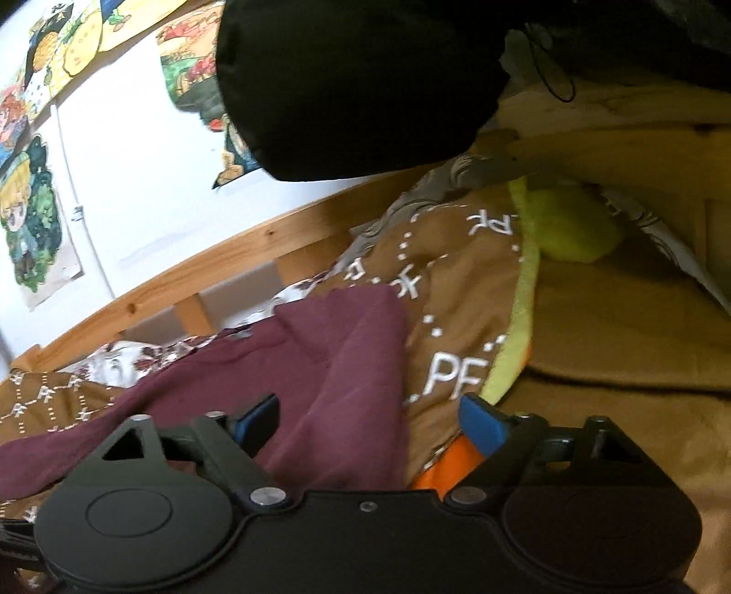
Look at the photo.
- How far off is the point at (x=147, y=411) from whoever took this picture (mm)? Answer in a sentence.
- Looking through the camera, the point at (x=147, y=411) is about 330 millimeters away.
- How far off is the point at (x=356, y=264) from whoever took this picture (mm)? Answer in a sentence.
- Looking through the camera, the point at (x=356, y=264) is about 303 millimeters away.
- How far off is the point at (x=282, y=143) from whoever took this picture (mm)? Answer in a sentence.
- Looking through the camera, the point at (x=282, y=143) is about 226 millimeters away.
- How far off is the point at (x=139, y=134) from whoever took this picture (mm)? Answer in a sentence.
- Looking through the camera, the point at (x=139, y=134) is about 436 millimeters away.
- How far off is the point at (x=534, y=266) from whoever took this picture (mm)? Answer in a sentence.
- Looking through the camera, the point at (x=534, y=266) is about 191 millimeters away.
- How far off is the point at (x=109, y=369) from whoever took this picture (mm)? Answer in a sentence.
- Looking through the camera, the point at (x=109, y=369) is about 449 millimeters away.
